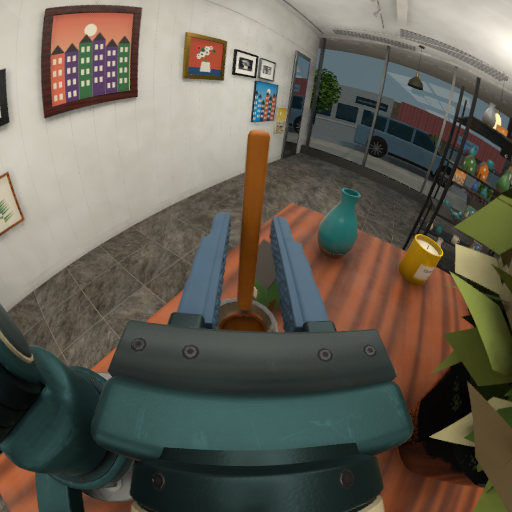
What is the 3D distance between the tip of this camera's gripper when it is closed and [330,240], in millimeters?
296

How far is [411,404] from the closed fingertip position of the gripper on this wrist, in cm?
33.0

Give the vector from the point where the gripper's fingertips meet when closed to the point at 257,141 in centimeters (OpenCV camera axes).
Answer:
(0.5, -4.6, -4.1)

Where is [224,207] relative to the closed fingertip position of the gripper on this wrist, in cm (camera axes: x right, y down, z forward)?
(-35.3, -52.7, 235.6)

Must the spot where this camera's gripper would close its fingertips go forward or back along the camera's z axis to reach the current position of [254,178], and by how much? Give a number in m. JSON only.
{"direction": "back", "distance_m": 0.028}

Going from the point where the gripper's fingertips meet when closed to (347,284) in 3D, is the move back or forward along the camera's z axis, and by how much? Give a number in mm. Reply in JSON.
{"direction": "forward", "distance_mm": 235}

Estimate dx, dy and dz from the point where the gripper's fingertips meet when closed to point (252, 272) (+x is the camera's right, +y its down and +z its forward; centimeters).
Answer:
(0.1, 3.6, 1.3)

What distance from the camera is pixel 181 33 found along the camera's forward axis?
4.431ft

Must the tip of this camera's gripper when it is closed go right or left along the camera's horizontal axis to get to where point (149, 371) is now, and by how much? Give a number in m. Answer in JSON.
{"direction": "left", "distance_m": 0.023}

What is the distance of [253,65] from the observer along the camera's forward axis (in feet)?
7.730

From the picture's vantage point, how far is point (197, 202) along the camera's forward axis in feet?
8.427

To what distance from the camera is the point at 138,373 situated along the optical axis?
0.153 feet

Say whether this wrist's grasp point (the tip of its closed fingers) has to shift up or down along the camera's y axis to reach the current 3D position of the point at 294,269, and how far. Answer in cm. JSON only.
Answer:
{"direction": "down", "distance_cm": 2.9}

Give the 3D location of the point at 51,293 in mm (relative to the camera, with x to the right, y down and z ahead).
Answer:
(-1672, 307, 1309)

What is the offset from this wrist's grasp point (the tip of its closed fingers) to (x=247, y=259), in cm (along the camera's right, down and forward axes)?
(-0.3, 2.5, 0.6)

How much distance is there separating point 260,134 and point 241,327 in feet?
0.589

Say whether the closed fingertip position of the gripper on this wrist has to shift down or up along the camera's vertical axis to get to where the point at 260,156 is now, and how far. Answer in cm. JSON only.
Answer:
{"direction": "up", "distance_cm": 3.8}

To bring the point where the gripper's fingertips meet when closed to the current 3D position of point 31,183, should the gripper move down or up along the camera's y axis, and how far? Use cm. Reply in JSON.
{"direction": "up", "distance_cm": 50.7}
